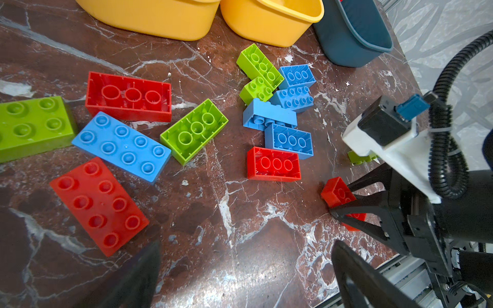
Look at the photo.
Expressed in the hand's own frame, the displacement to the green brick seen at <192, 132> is 0.050 m left, 0.028 m up and 0.102 m forward.
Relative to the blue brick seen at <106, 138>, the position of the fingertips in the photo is lower.
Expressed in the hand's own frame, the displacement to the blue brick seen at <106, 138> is 0.113 m left, 0.034 m up and 0.073 m forward.
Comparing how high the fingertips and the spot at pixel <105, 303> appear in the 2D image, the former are higher.
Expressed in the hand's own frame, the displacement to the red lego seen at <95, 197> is 0.112 m left, 0.001 m up and 0.043 m forward.
